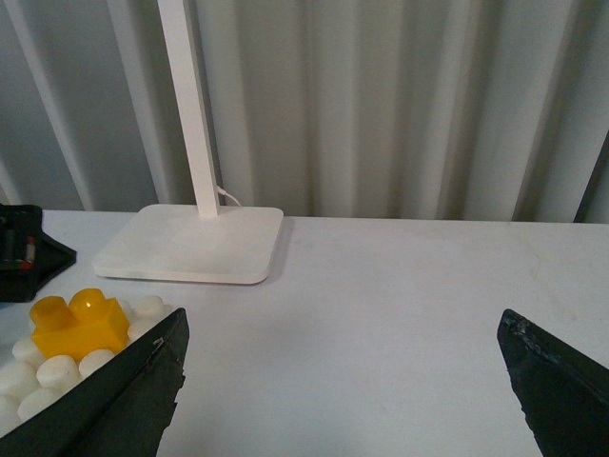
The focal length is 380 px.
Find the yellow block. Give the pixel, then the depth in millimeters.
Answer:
[81,323], 289 millimeters

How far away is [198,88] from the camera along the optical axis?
17.39 inches

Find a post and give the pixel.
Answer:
(191,106)

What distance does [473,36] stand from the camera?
0.468m

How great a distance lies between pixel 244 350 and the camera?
1.120 feet

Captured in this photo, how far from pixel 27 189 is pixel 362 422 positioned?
2.256 feet

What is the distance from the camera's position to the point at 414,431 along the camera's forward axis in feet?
0.895

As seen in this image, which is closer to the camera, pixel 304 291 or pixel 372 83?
pixel 304 291

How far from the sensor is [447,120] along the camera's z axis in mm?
508

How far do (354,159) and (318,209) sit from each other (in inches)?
4.30

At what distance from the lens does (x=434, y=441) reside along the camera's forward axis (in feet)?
0.873

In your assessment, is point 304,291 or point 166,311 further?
point 304,291

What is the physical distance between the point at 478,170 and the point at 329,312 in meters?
0.333

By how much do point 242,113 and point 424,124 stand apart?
0.257 meters

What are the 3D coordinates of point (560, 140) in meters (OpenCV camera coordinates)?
(0.352, -0.127, 0.515)

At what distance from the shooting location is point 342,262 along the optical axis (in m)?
0.456

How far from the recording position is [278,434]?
274 millimetres

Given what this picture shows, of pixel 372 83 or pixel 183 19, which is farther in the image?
pixel 372 83

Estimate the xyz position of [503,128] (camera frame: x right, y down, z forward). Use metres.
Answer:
(0.266, -0.141, 0.504)
